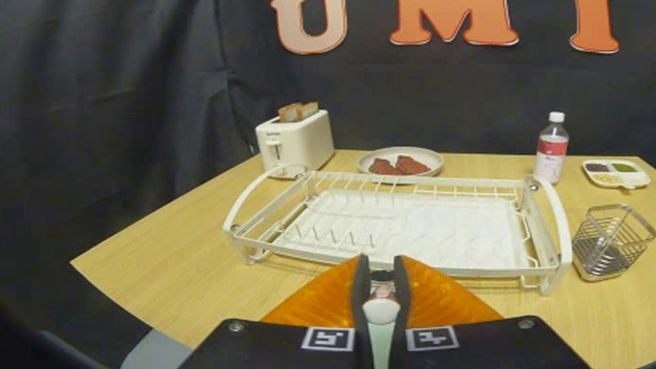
1. Report the point-to-point distance between the surface at (578, 66) and the small sectioned tray at pixel (615, 174). I need it in centimetres.
33.8 centimetres
2. Work out how far the surface at (533, 60) is from the camera's viewpoint. I need it in centimetres.
59.3 centimetres
